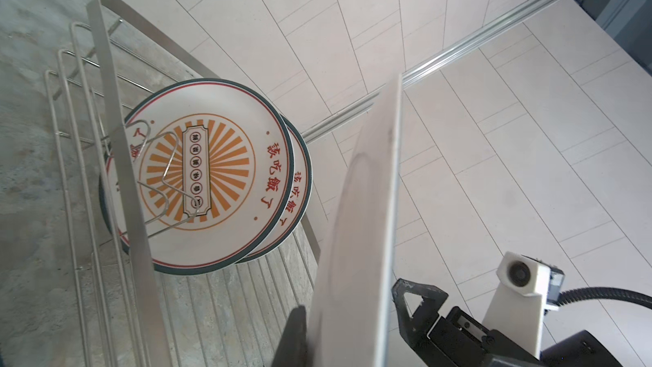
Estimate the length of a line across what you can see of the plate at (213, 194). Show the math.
Actual span ≈ 17.5 cm
Edge pixels: (196, 79), (234, 261)
Span in the image = √((234 − 196)² + (261 − 79)²) = 186 px
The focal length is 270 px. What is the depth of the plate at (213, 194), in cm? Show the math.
Distance = focal length × actual span ÷ span in the image = 270 × 17.5 ÷ 186 = 25.4 cm
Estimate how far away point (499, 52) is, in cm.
81.1
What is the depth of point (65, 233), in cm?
22.4
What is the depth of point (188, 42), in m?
0.537
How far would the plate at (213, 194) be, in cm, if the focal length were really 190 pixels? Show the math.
Distance = focal length × actual span ÷ span in the image = 190 × 17.5 ÷ 186 = 17.9 cm
